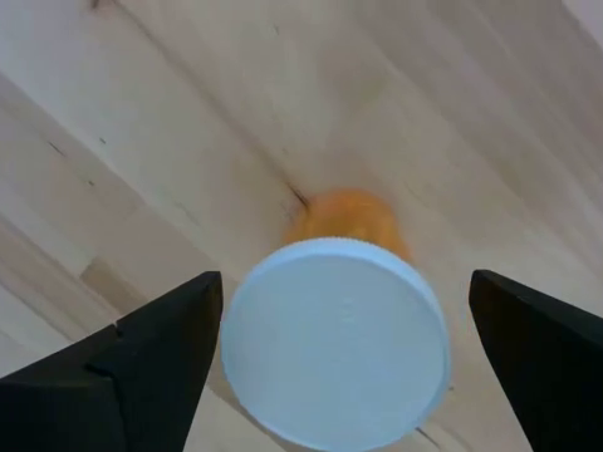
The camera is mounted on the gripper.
Tell me the distance from the viewpoint to pixel (344,63). Answer: 12.4 cm.
Tell me the distance from the viewpoint to pixel (147,319). Answer: 7.6 cm.
Tell me the distance from the viewpoint to pixel (136,232). Answer: 15.4 cm.
Tell me the distance from the viewpoint to pixel (495,413). Answer: 15.2 cm.
Tell me the distance from the viewpoint to pixel (431,318). Answer: 8.2 cm.
Tell me the distance from the viewpoint to pixel (230,97). Answer: 13.3 cm.
Estimate depth: pixel (152,131). Answer: 14.1 cm.
Estimate how far pixel (136,232) lies from pixel (230,97) in the physical scene. Answer: 6.2 cm.
